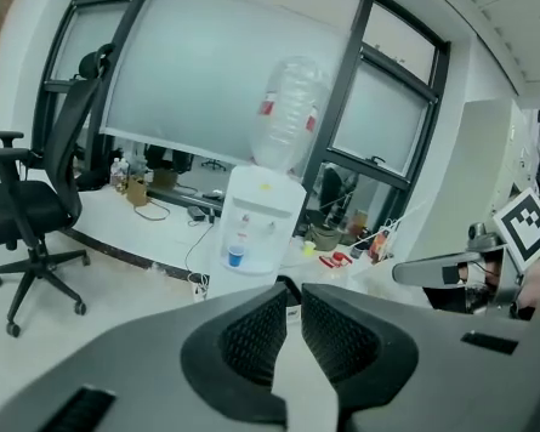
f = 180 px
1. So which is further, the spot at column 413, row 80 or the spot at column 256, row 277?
the spot at column 413, row 80
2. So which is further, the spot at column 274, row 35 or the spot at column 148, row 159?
the spot at column 148, row 159
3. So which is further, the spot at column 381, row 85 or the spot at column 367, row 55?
the spot at column 381, row 85
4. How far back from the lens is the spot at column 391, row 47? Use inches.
around 37.2 inches
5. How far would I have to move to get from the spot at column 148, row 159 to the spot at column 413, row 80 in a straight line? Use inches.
around 88.2 inches
